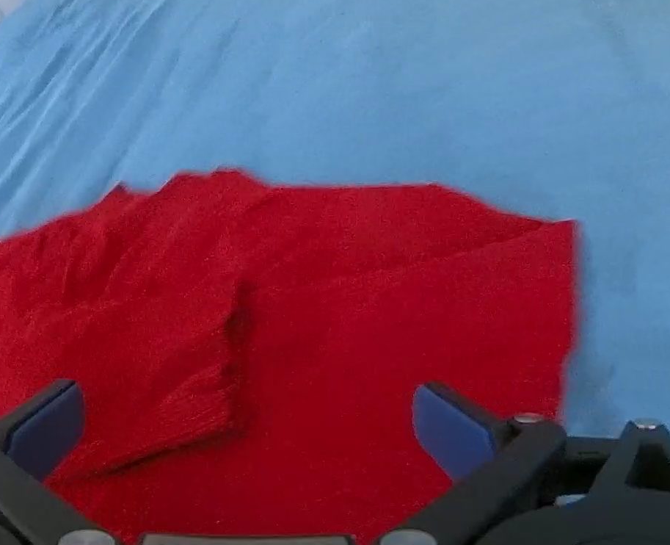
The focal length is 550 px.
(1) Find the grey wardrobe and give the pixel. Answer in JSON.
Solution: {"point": null}
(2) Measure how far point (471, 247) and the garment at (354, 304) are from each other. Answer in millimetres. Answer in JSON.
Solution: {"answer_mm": 54}
